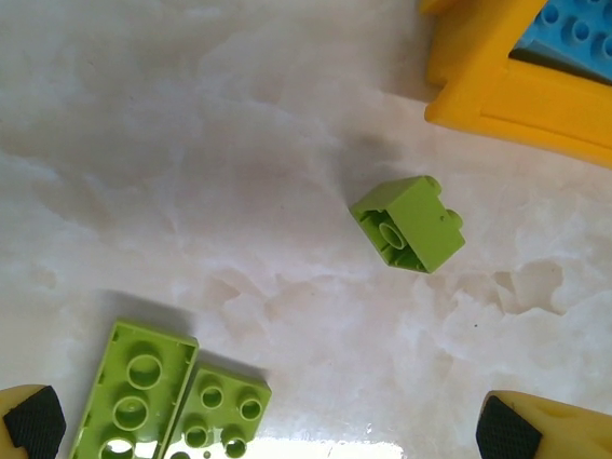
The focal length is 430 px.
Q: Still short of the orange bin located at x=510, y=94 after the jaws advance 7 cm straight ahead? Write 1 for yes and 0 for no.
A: 1
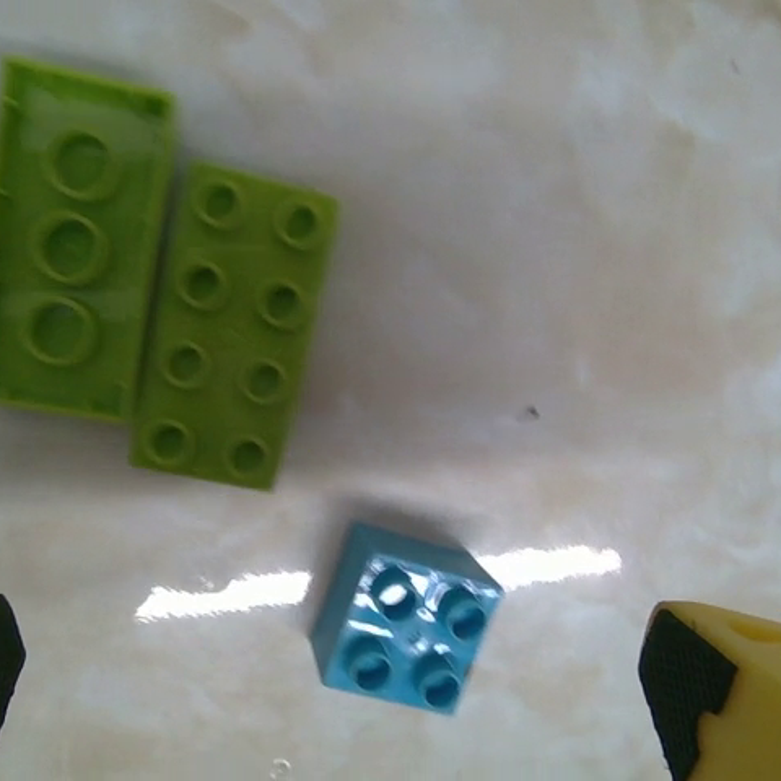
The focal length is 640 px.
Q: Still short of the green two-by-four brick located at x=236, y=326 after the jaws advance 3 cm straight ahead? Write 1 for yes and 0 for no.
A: 1
